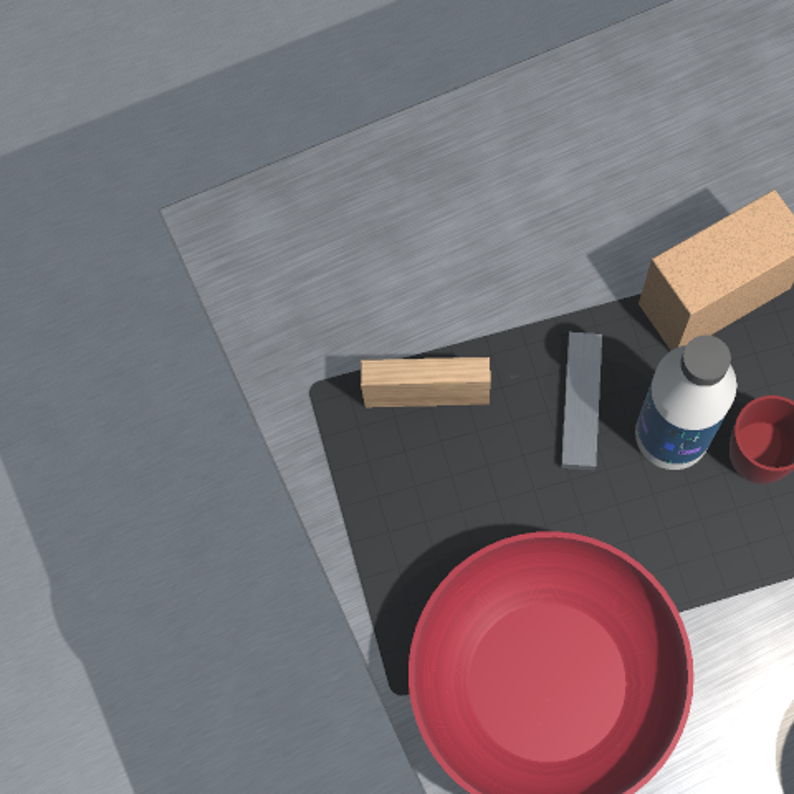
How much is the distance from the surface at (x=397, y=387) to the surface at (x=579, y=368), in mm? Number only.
138

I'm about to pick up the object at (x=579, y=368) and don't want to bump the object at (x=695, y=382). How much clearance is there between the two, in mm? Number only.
28

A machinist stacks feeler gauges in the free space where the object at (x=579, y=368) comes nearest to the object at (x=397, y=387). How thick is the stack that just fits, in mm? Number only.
55

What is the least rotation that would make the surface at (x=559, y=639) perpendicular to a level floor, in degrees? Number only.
90

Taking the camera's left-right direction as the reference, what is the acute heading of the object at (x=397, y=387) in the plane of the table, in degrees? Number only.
1

